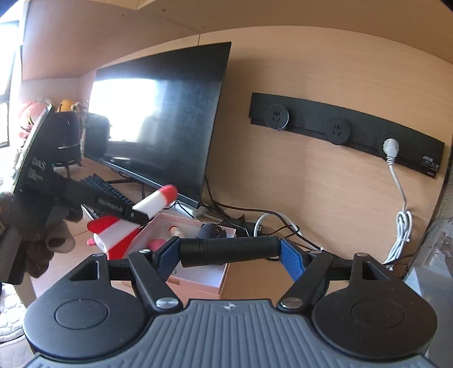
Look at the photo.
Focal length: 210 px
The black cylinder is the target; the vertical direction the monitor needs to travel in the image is down.
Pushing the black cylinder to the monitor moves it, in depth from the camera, farther
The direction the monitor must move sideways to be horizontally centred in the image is right.
